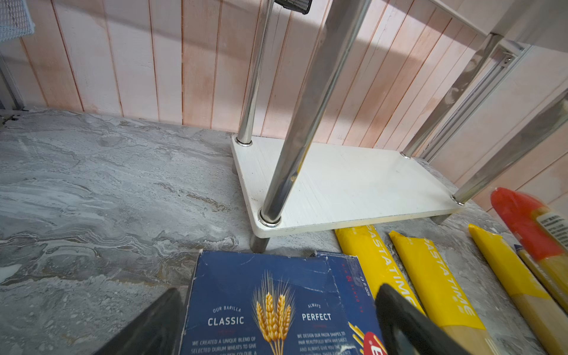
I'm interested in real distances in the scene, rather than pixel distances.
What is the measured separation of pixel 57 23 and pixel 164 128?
204mm

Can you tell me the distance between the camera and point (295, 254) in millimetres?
289

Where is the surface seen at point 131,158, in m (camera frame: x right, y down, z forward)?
(-0.248, -0.034, 0.333)

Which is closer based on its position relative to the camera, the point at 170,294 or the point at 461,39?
the point at 170,294

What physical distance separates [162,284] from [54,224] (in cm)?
14.6

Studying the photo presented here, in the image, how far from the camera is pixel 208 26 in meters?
0.373

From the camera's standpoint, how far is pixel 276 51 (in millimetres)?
425

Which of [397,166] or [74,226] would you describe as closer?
[74,226]

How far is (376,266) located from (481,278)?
26.8cm

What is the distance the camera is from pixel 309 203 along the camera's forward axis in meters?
0.278

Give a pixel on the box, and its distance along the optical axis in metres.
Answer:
(261, 307), 0.166 metres

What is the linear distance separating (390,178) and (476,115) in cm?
53.1

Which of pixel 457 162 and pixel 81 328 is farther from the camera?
pixel 457 162

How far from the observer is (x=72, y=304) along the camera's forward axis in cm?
18.5

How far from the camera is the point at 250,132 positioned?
32.8 cm

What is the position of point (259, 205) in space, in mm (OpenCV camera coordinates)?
(-25, 30, 250)

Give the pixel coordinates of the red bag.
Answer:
[522,221]

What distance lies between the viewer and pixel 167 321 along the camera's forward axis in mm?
77

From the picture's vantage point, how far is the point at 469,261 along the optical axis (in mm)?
400
